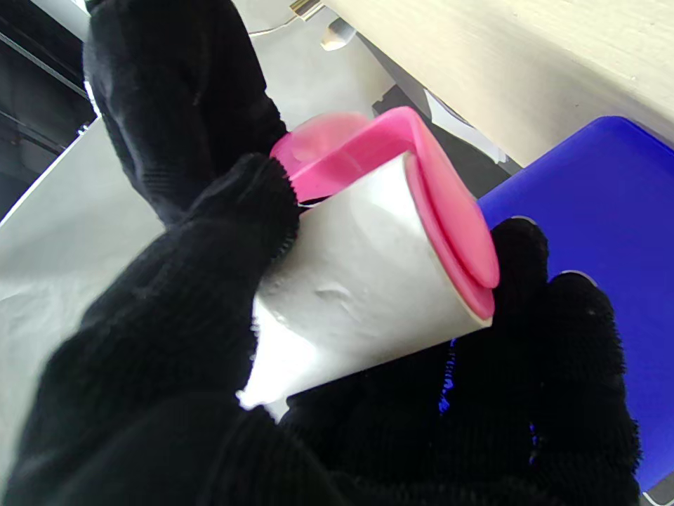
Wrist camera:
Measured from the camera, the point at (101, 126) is 950 mm away.
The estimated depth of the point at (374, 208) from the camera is 91 mm.
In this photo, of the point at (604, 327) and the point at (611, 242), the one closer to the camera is the point at (604, 327).
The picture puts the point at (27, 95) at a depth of 4420 mm.
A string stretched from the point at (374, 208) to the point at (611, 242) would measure 224 mm.
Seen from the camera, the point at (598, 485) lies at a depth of 82 mm.
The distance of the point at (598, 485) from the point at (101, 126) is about 1122 mm.
